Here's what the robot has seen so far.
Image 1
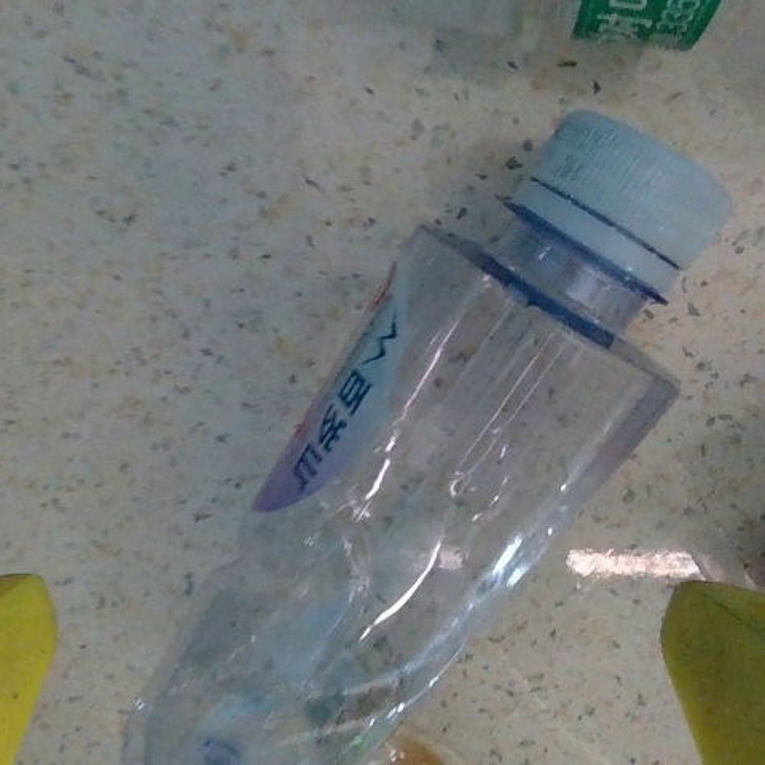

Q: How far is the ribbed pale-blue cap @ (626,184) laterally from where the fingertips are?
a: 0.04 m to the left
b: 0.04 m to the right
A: b
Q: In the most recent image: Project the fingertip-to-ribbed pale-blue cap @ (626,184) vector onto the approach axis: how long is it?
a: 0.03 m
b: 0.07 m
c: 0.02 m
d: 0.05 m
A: a
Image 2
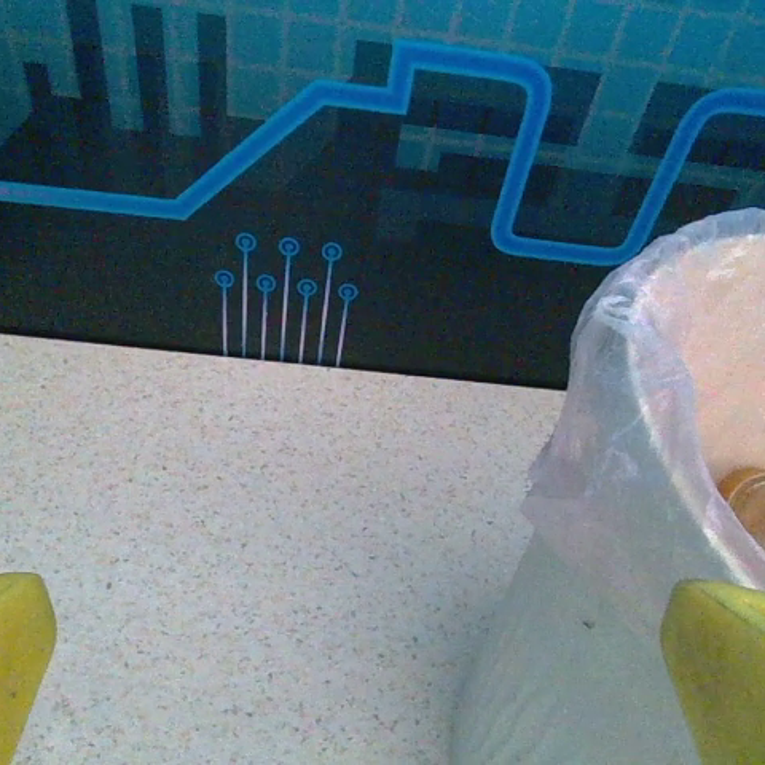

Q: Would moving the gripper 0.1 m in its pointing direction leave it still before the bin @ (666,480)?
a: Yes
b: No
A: b
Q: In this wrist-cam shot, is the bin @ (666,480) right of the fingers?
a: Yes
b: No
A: a
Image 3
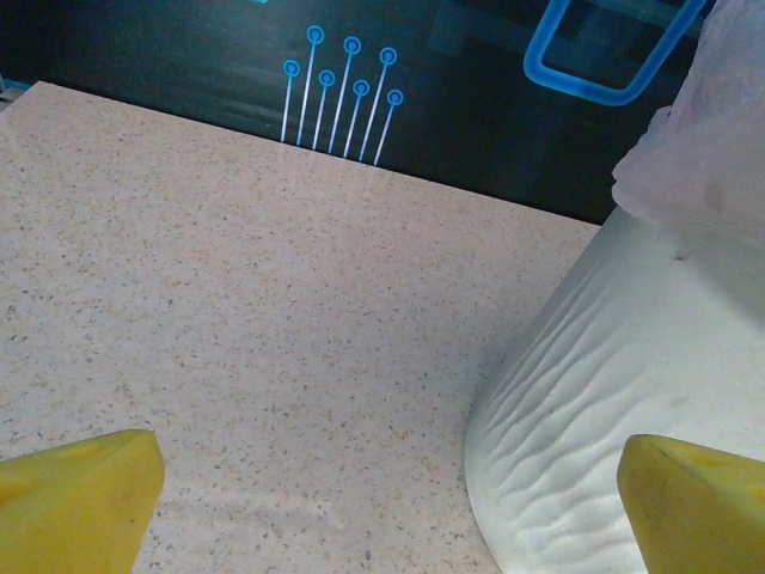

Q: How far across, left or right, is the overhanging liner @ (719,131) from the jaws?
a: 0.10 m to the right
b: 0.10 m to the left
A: a
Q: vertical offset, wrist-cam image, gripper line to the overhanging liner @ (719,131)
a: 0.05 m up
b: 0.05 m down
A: a
